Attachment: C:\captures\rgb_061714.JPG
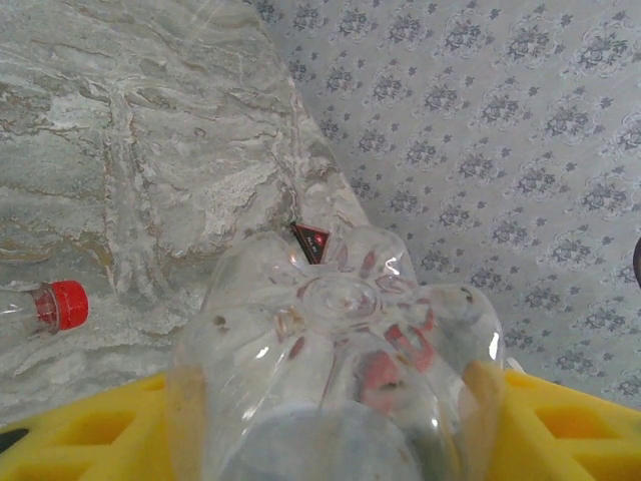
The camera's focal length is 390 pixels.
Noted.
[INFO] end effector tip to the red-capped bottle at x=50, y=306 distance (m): 0.22
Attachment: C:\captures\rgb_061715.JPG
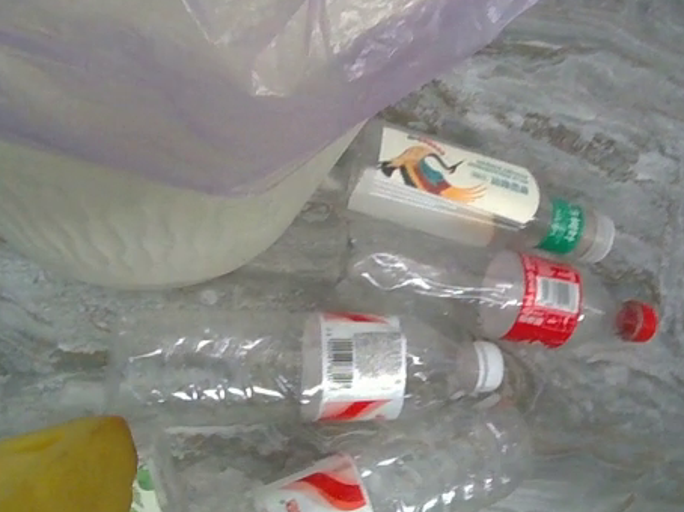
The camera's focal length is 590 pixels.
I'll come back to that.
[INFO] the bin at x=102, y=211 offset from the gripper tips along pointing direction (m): 0.13
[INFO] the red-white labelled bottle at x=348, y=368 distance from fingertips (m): 0.24
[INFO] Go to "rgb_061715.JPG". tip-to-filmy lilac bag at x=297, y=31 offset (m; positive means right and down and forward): -0.02, -0.06, +0.05
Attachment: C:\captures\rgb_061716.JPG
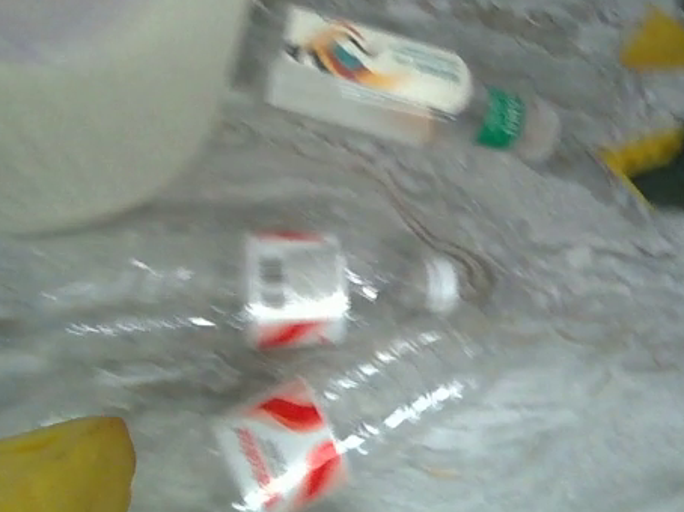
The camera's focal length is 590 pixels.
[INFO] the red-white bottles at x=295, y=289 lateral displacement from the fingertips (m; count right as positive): -0.06
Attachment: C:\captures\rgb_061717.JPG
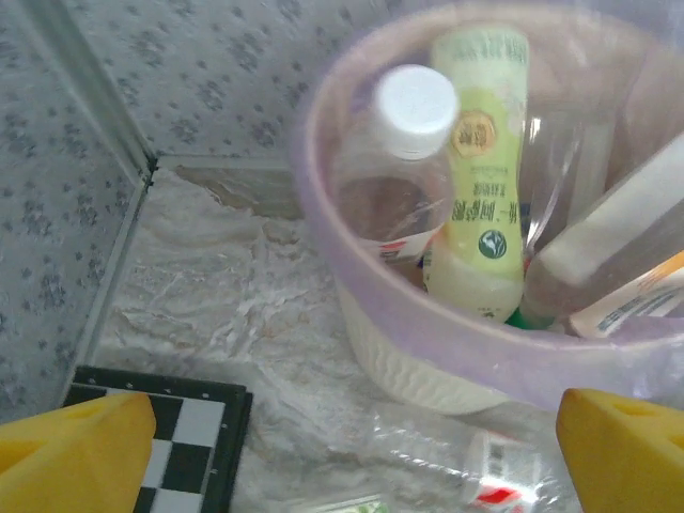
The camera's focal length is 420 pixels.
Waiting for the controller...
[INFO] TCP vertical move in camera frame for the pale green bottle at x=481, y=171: up
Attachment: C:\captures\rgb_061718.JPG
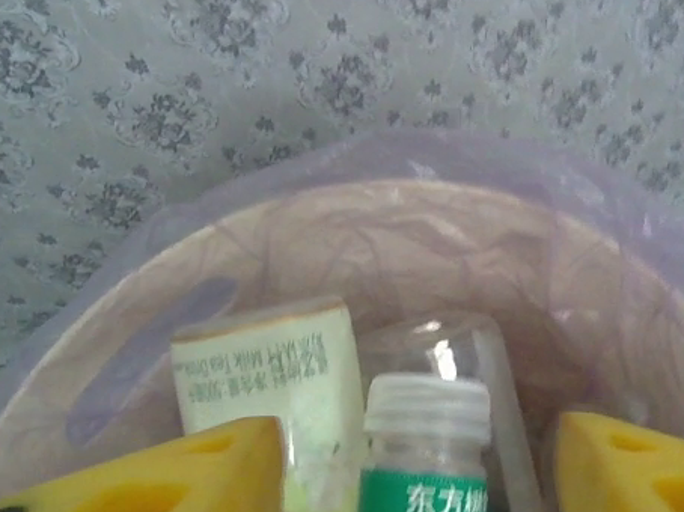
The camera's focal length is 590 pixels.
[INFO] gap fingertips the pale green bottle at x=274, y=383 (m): 0.11
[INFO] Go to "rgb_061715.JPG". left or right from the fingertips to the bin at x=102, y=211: left
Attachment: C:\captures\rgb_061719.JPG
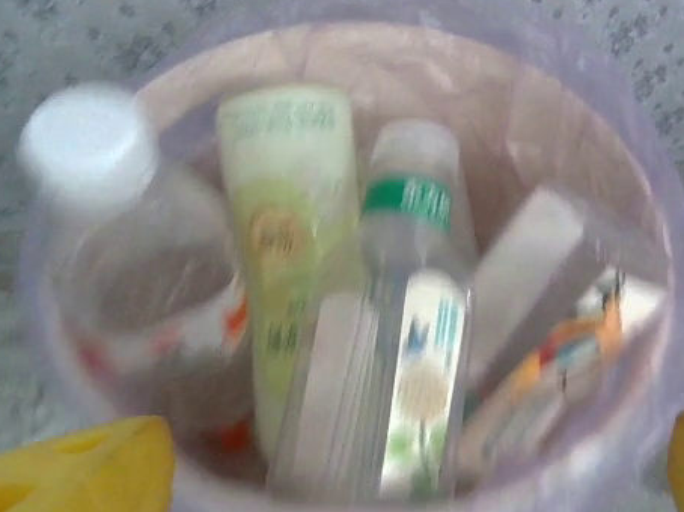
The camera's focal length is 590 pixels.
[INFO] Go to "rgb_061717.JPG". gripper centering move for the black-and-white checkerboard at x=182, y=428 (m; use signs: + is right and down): -0.16, +0.25
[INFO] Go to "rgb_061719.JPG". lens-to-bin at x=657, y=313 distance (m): 0.23
